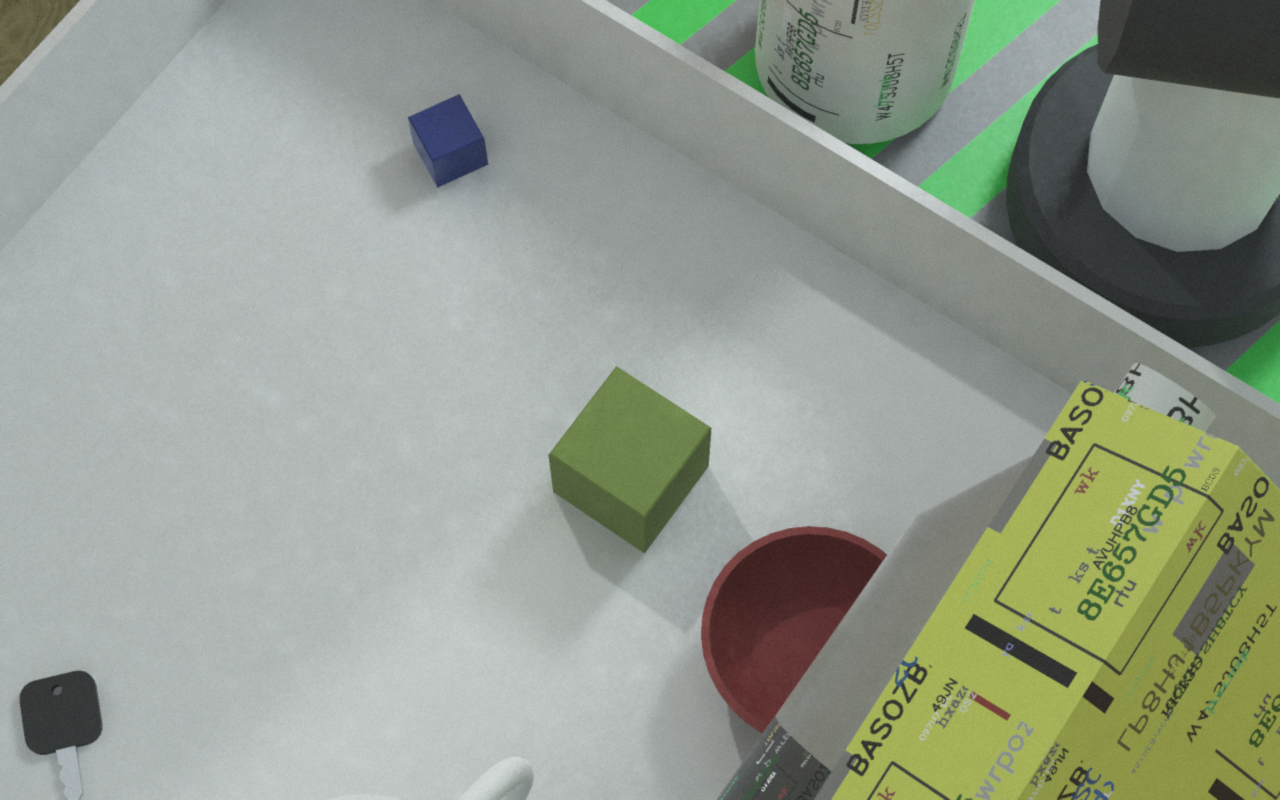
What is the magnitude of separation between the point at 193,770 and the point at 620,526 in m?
0.178

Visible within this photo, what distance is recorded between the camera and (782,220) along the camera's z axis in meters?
0.836

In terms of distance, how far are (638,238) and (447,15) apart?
13.1 centimetres

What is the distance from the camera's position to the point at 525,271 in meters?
0.829

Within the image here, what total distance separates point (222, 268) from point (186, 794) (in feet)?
0.685

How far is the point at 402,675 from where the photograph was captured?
768 millimetres

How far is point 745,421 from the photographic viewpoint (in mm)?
805

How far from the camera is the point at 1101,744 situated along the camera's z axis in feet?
1.753

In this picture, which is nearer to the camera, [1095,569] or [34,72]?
[1095,569]

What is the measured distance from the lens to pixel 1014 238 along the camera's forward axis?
0.832m

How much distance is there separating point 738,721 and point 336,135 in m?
0.290

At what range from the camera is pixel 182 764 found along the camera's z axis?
2.481 feet

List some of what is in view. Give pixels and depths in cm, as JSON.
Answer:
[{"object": "cube", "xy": [630, 459], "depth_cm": 75.4}]

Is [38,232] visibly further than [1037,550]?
Yes

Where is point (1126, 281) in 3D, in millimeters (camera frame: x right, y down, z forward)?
(184, -45, 791)

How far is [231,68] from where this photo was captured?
2.833 feet

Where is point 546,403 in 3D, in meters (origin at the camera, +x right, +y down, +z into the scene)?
(-0.036, 0.001, 0.808)

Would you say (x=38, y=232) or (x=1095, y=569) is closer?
(x=1095, y=569)
